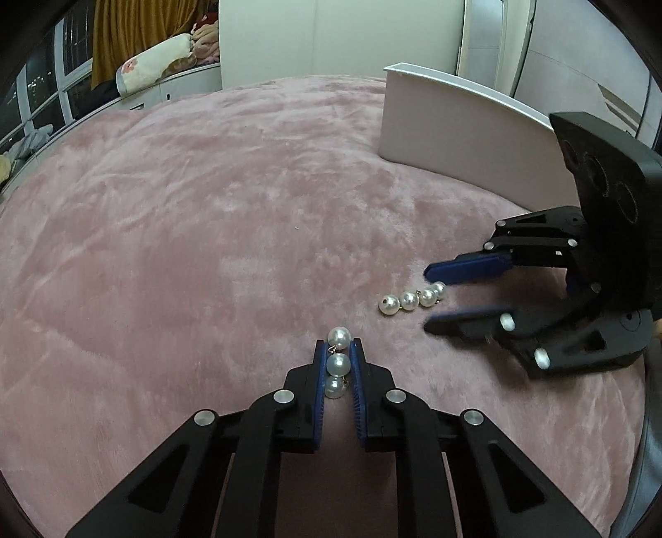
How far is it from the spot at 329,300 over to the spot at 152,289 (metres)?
Best guess: 0.100 metres.

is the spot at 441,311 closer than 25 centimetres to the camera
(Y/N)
Y

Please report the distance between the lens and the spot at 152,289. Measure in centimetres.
I'd say 11.6 centimetres.

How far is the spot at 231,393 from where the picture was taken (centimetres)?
The camera is 9.5 centimetres from the spot at 231,393.

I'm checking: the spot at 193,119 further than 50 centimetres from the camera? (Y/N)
N

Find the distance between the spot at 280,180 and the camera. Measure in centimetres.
It's roughly 18.1 centimetres from the lens.

